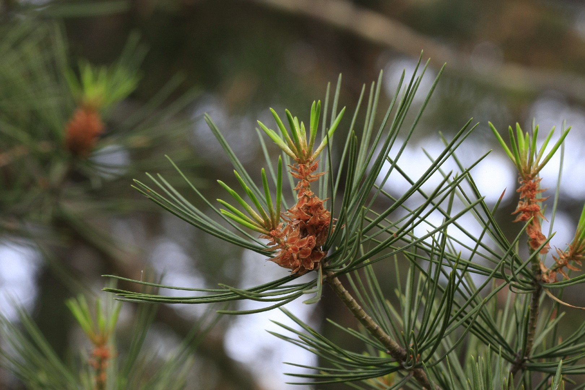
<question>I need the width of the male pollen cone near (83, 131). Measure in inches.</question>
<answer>0.6 inches.</answer>
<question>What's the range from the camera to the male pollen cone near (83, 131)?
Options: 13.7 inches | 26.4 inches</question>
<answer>13.7 inches</answer>
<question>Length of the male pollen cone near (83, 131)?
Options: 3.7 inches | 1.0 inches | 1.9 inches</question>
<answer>1.0 inches</answer>
